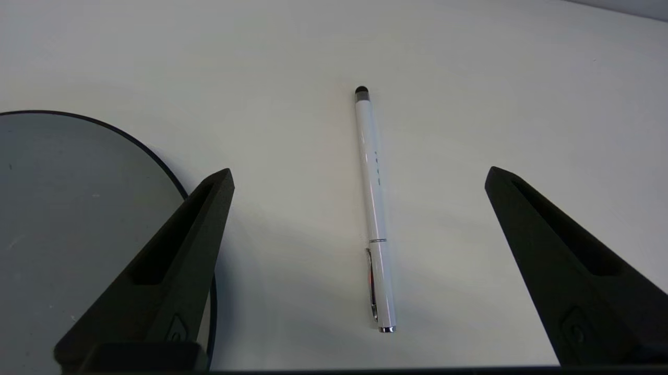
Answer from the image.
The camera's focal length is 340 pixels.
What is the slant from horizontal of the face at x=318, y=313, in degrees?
0
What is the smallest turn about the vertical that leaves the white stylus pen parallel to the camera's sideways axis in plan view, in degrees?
86
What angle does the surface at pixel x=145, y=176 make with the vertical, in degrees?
62
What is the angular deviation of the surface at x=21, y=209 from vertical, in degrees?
84
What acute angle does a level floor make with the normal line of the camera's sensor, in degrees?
77
